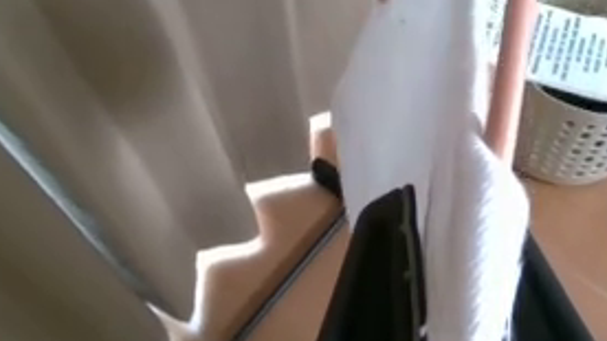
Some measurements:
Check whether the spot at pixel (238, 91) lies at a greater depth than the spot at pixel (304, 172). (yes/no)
No.
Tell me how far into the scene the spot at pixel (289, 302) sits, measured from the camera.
131.7 cm.
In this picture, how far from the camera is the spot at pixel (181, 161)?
104.6 cm.
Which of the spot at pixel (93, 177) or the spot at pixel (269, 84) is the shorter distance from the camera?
The spot at pixel (93, 177).
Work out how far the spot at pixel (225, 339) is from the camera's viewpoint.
128.7 cm.
